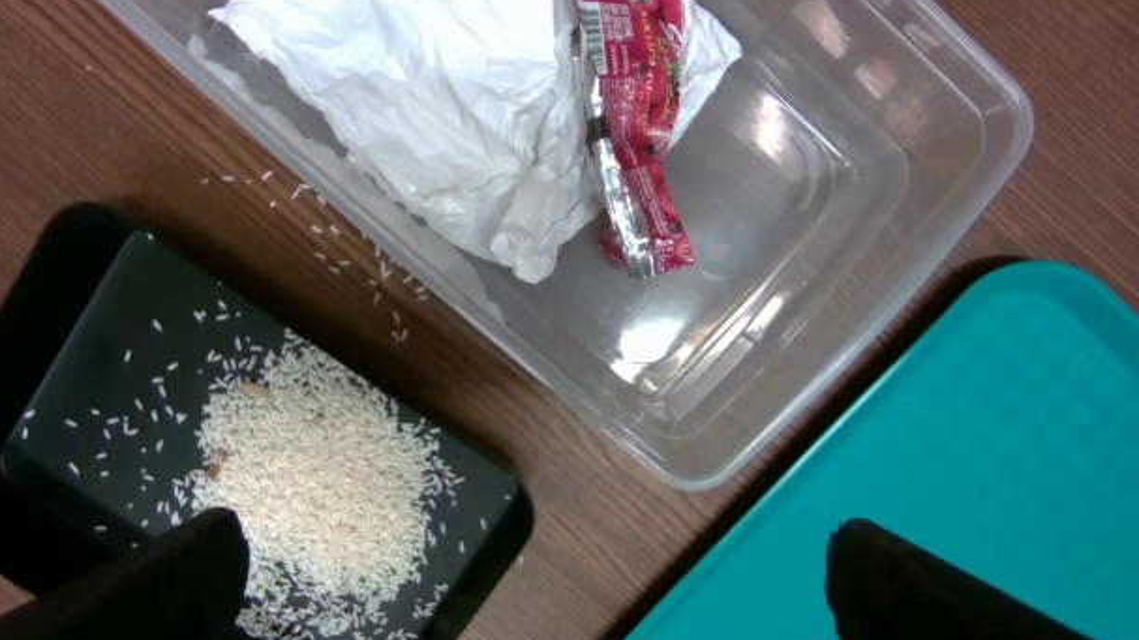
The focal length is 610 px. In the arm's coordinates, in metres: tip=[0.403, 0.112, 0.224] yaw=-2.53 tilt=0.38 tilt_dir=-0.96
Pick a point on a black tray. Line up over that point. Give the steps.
Black tray: at (107, 280)
Going straight down, the gripper lands at: (537, 359)
Error right in the picture ≈ -0.229 m
Error up in the picture ≈ 0.038 m
Picture right, in the arm's axes = (cos(yaw), sin(yaw)) = (cos(-2.53), sin(-2.53)) = (-0.819, -0.574)
Picture up, in the arm's axes = (-sin(yaw), cos(yaw)) = (0.574, -0.819)
Move = error right × picture right + error up × picture up = -0.229 × (-0.819, -0.574) + 0.038 × (0.574, -0.819) = (0.209, 0.100) m
New position = tip + move = (0.403, 0.112) + (0.209, 0.100) = (0.612, 0.212) m
Length of the move = √(0.209² + 0.100²) = 0.232 m
Lined up to begin with (within 0.02 m)? 0.232 ≥ 0.02, so no
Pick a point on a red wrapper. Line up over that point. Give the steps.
Red wrapper: at (633, 17)
Going straight down, the gripper lands at: (537, 359)
Error right in the picture ≈ 0.040 m
Error up in the picture ≈ 0.156 m
Picture right, in the arm's axes = (cos(yaw), sin(yaw)) = (cos(-2.53), sin(-2.53)) = (-0.819, -0.574)
Picture up, in the arm's axes = (-sin(yaw), cos(yaw)) = (0.574, -0.819)
Move = error right × picture right + error up × picture up = 0.040 × (-0.819, -0.574) + 0.156 × (0.574, -0.819) = (0.057, -0.151) m
New position = tip + move = (0.403, 0.112) + (0.057, -0.151) = (0.460, -0.039) m
Length of the move = √(0.057² + (-0.151)²) = 0.161 m
Lined up to begin with (within 0.02 m)? 0.161 ≥ 0.02, so no
